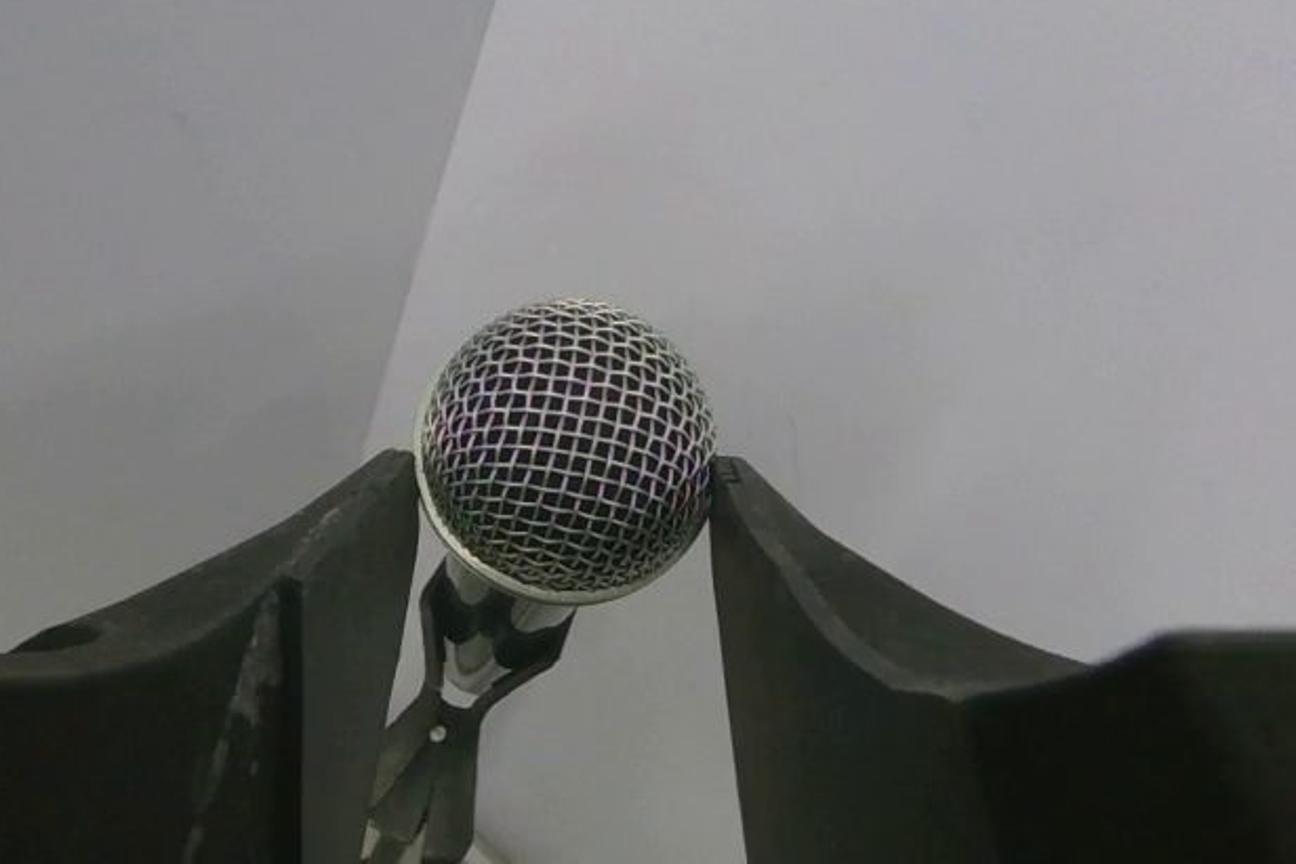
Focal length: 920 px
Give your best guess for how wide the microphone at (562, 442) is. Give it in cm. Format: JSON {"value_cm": 4.9}
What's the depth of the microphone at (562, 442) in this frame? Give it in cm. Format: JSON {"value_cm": 14.0}
